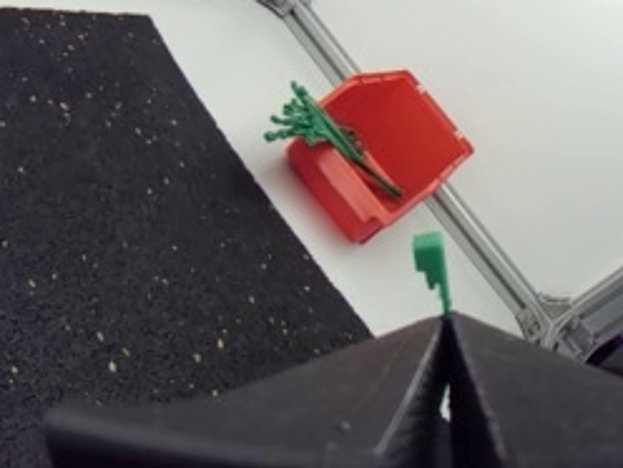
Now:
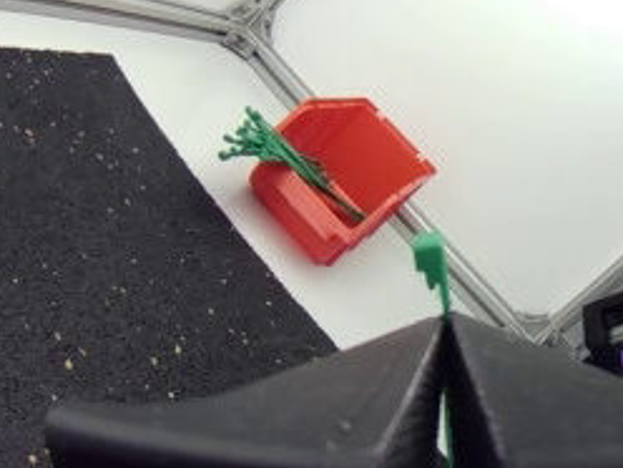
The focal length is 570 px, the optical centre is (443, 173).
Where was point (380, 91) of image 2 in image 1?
[421, 63]
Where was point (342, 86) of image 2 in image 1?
[383, 53]
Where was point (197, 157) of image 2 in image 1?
[236, 129]
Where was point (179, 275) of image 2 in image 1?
[220, 261]
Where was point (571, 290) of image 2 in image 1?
[598, 275]
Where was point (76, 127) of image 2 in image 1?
[113, 97]
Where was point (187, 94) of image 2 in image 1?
[223, 56]
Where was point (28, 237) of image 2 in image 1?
[66, 226]
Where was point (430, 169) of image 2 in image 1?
[468, 149]
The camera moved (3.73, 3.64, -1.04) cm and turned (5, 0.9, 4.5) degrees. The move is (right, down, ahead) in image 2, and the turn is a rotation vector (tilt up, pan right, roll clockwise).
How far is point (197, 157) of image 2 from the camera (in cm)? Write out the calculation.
In image 1: (236, 129)
Lens distortion: too large to triangulate
Depth ≈ 58.0 cm
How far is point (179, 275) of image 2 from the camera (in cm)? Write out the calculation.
In image 1: (220, 261)
Lens distortion: too large to triangulate
Depth ≈ 41.4 cm
